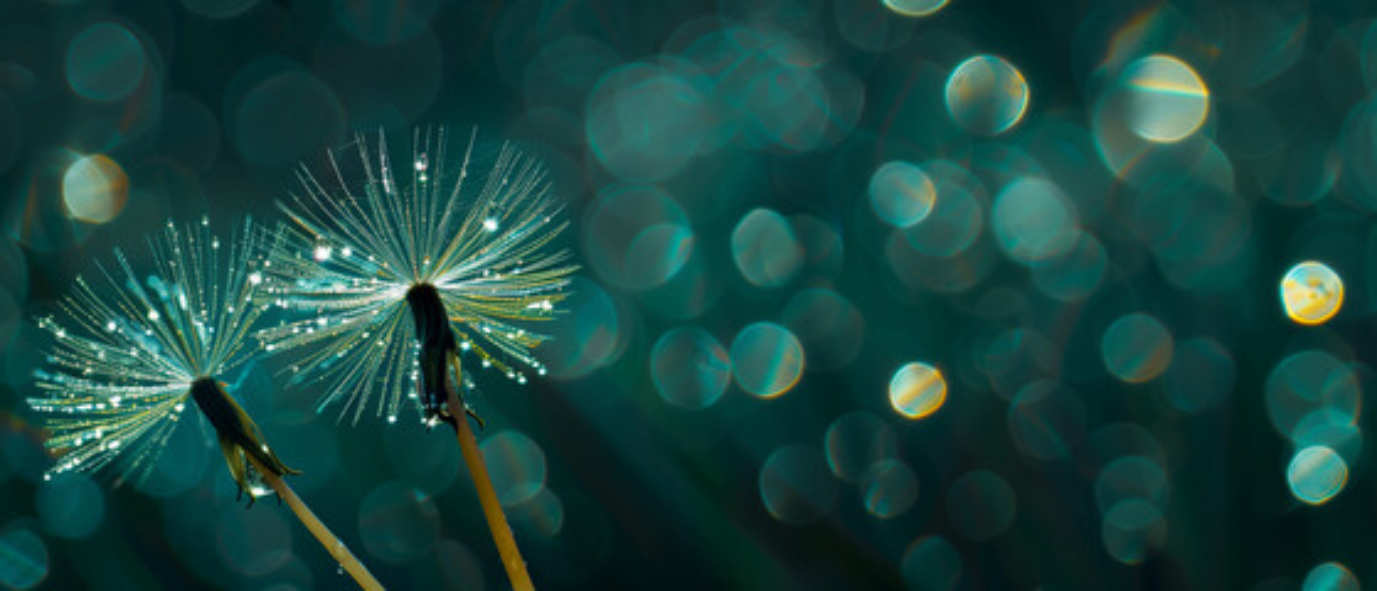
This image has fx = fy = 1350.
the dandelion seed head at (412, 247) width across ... 3.7 cm
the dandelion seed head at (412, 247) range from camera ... 14.5 cm
